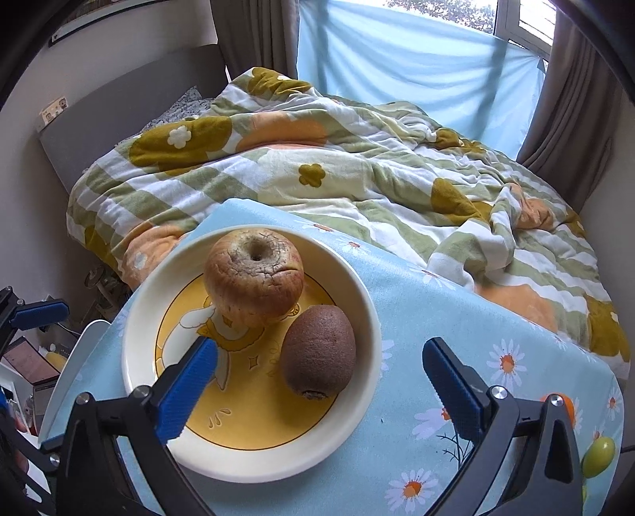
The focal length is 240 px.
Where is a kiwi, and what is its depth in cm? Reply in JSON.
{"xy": [318, 344], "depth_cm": 14.2}
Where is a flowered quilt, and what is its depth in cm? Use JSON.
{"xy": [395, 180], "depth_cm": 54.6}
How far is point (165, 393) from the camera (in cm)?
6.5
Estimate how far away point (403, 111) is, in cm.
82.7
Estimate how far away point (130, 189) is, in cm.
52.1
